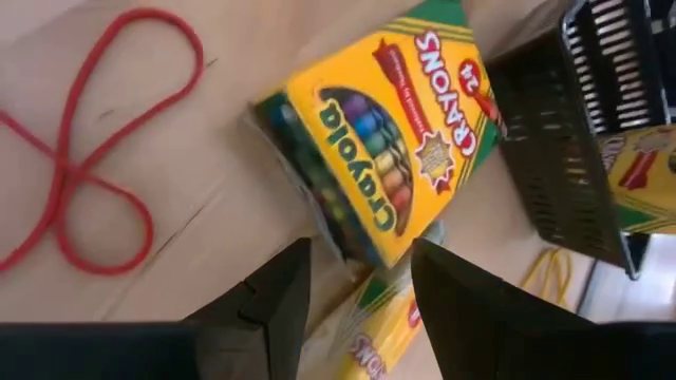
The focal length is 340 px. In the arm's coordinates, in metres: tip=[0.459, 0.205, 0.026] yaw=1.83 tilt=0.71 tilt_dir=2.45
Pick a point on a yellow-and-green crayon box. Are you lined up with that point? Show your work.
Yellow-and-green crayon box: pixel (391, 148)
Going straight down, the gripper lands at: (334, 244)
Gap right in the image ≈ 0.016 m
Gap up in the image ≈ 0.035 m
Image right, in the arm's axes = (cos(yaw), sin(yaw)) = (cos(1.83), sin(1.83)) = (-0.256, 0.967)
Image up, in the arm's axes = (-sin(yaw), cos(yaw)) = (-0.967, -0.256)
Move = gap right · image right + gap up · image up = 0.016 · (-0.256, 0.967) + 0.035 · (-0.967, -0.256) = (-0.038, 0.007) m
Target = tip + move = (0.459, 0.205) + (-0.038, 0.007) = (0.421, 0.212) m
Length of the move = √((-0.038)² + 0.007²) = 0.039 m
Lined up (within 0.02 m)? 0.039 ≥ 0.02, so no
